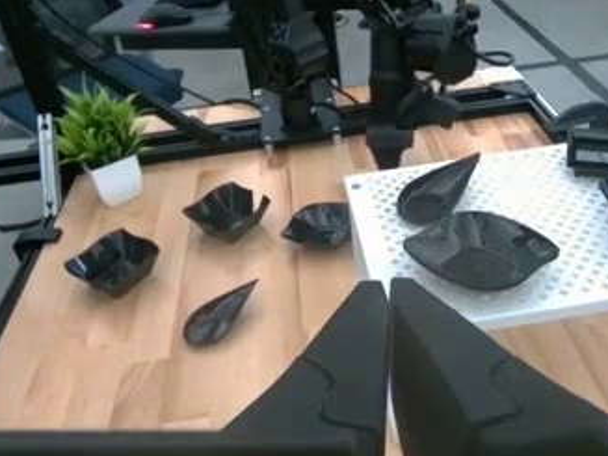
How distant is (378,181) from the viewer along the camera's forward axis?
22.72 inches

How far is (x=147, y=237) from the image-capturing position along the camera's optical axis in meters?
0.786

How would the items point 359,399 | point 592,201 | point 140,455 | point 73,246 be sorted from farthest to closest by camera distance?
point 73,246, point 592,201, point 359,399, point 140,455

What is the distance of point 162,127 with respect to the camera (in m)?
1.004

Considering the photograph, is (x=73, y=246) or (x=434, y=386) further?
(x=73, y=246)

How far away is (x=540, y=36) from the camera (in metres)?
3.288

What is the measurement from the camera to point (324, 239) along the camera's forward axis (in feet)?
2.304

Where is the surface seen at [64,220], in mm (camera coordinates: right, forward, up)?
(-328, 844, 11)

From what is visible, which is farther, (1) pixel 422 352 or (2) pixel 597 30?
(2) pixel 597 30

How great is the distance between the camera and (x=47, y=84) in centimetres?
84.6

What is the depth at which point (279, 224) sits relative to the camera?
0.772 meters

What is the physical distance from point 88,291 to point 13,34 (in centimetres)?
36.5

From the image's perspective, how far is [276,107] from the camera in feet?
3.275

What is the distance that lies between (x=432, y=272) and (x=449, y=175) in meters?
0.128

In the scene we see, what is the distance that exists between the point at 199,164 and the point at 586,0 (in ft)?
11.902

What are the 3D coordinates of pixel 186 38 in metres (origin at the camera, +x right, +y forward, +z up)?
(-0.247, 1.277, 0.403)

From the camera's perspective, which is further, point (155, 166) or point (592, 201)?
point (155, 166)

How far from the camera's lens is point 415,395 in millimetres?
84

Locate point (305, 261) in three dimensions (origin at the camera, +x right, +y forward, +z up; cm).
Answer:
(0.3, 70.8, -3.8)

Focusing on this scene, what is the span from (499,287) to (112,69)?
0.647 meters

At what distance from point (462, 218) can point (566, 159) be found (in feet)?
0.577

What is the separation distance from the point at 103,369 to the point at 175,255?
0.578 feet

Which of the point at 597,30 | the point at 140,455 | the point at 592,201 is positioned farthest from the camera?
the point at 597,30
